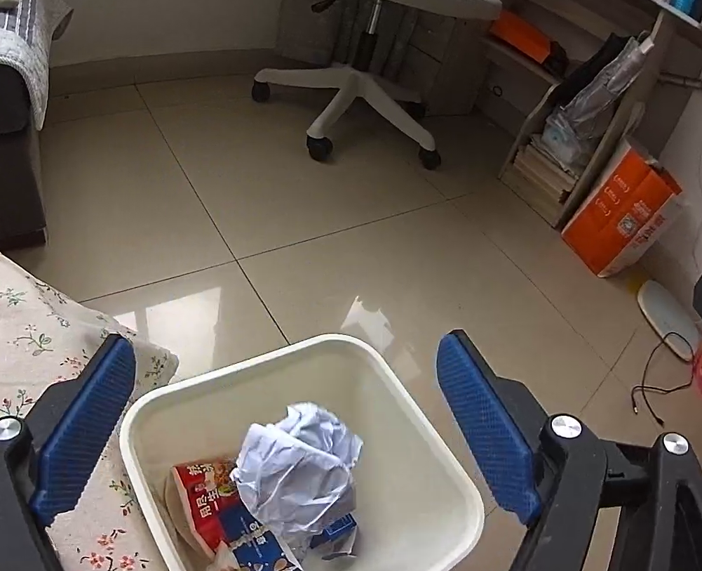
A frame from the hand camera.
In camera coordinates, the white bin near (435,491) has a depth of 334 mm.
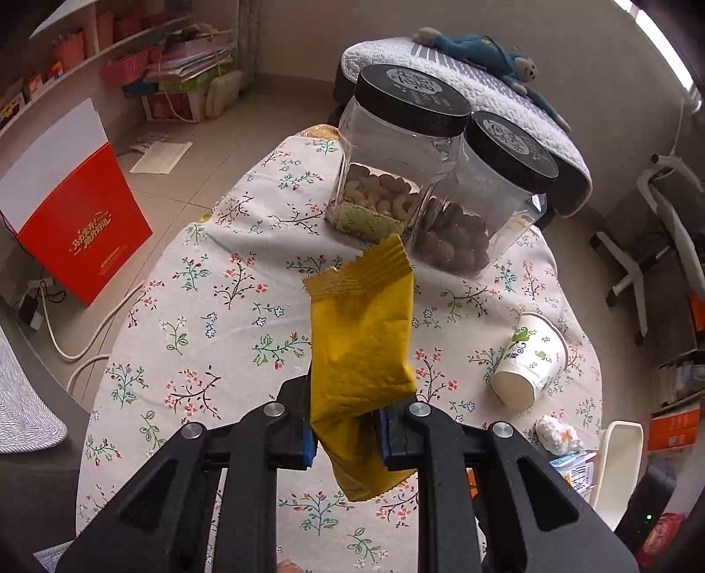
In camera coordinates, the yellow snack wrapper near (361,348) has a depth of 69 mm.
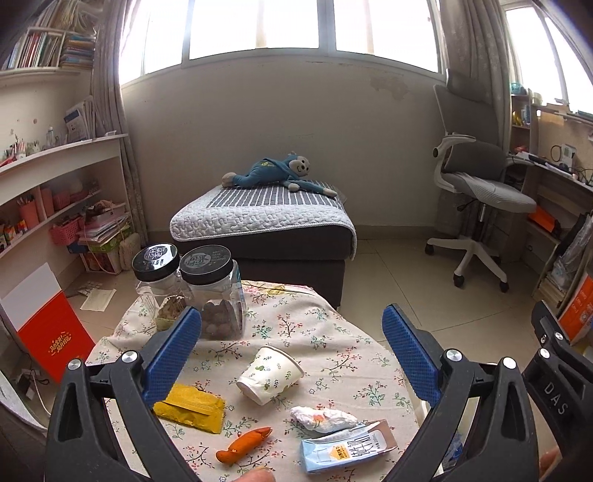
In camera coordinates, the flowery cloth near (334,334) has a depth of 416 mm.
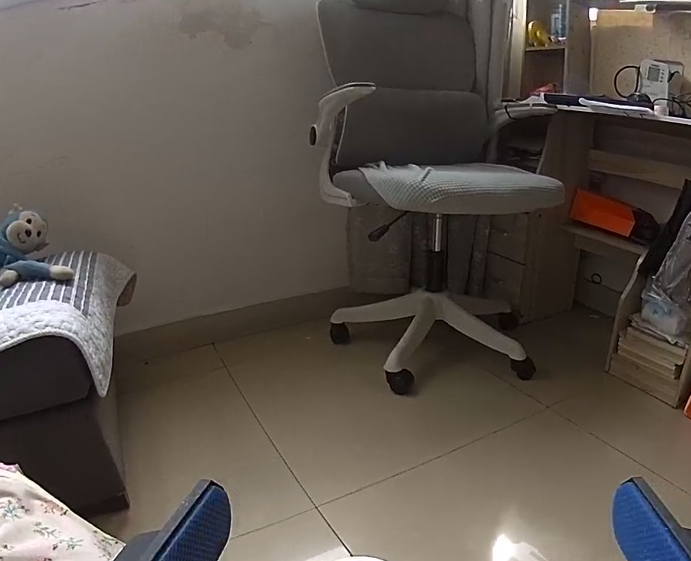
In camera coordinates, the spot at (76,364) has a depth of 606 mm.
